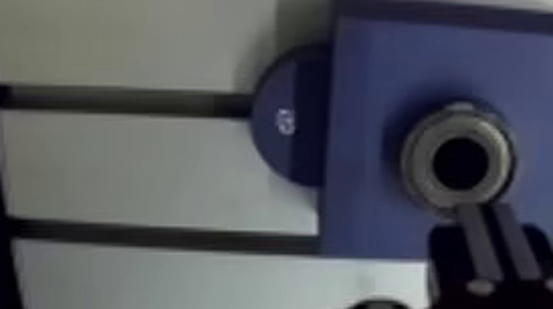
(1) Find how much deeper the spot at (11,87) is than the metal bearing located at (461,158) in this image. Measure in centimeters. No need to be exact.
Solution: 4 centimeters.
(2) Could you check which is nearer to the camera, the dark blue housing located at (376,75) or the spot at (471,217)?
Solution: Going with the spot at (471,217).
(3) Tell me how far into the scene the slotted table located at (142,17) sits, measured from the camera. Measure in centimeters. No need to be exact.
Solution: Maybe 23 centimeters.
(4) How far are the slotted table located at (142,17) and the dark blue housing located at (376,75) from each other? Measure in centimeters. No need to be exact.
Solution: 7 centimeters
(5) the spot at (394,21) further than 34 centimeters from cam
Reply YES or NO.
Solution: NO
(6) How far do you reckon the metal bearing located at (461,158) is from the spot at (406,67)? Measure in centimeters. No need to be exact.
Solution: Approximately 3 centimeters.
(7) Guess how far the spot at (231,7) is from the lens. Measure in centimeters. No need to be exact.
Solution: Roughly 23 centimeters from the viewpoint.
